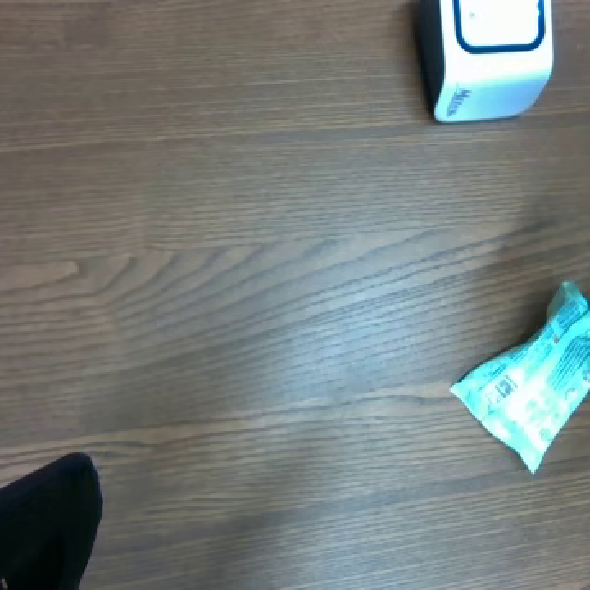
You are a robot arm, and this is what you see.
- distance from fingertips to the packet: 13.0 inches
